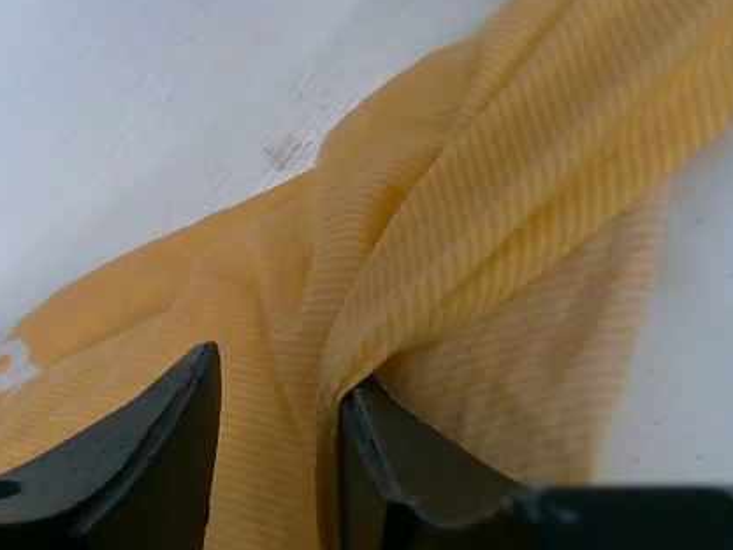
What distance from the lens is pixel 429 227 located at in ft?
0.490

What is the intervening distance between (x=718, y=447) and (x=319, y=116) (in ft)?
0.693

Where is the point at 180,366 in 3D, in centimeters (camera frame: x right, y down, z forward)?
(-3.3, 1.6, 12.2)

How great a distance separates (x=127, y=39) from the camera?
0.941 feet

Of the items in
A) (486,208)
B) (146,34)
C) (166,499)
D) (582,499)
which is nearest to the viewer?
(582,499)

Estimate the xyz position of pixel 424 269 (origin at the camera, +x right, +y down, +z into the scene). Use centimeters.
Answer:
(1.2, -0.1, 14.5)

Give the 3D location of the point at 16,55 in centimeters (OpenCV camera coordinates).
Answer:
(-15.4, -9.7, 29.0)

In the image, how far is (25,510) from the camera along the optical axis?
0.061 m

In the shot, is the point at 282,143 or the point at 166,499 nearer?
the point at 166,499

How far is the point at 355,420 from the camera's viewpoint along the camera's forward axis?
0.102 m

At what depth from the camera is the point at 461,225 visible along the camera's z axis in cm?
14.7

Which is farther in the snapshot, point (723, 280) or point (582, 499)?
point (723, 280)

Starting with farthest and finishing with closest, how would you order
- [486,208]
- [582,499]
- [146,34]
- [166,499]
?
1. [146,34]
2. [486,208]
3. [166,499]
4. [582,499]

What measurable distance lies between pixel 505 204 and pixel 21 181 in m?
0.242

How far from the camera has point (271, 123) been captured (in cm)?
29.0

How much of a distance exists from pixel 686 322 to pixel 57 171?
0.277 meters

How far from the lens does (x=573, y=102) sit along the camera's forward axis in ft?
0.504

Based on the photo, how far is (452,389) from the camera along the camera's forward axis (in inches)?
6.05

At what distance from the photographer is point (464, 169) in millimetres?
152

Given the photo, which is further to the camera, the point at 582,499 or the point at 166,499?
the point at 166,499

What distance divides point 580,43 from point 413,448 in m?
0.109

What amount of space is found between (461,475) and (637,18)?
0.121m

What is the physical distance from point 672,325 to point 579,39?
0.172 meters
